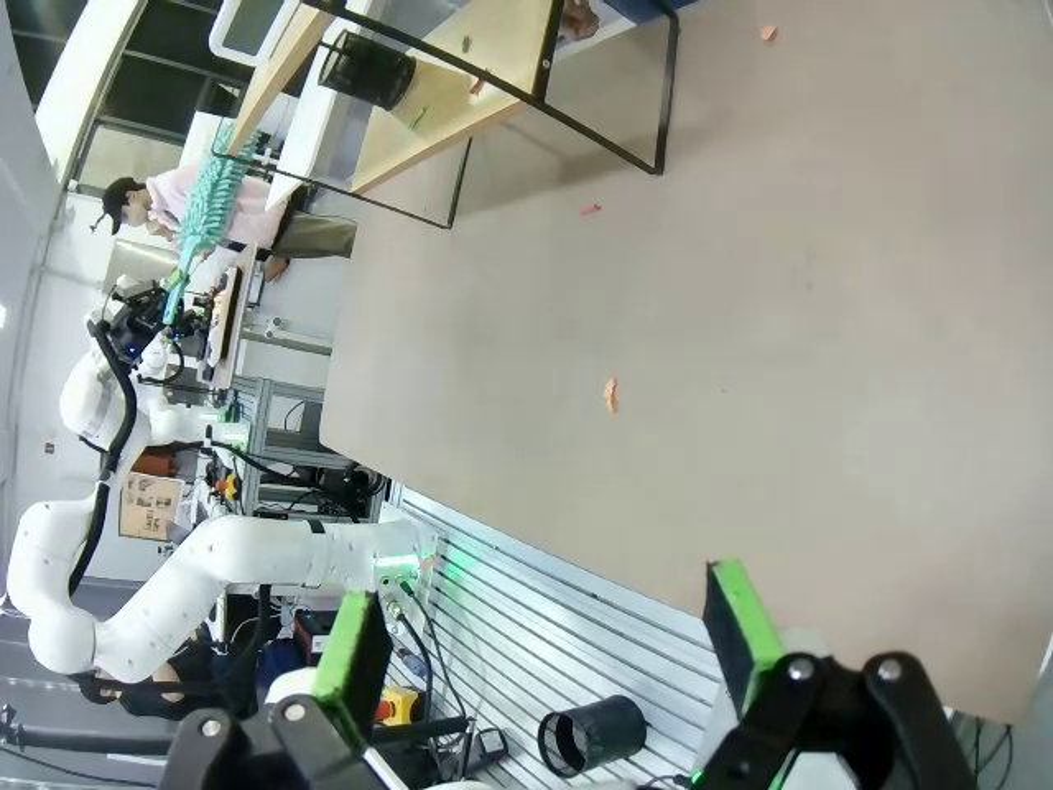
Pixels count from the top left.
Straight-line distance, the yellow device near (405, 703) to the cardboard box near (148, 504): 2599 millimeters.
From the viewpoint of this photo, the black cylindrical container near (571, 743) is 616 millimeters away.
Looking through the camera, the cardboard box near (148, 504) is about 2761 millimeters away.
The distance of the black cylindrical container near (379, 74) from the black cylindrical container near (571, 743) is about 836 millimeters.
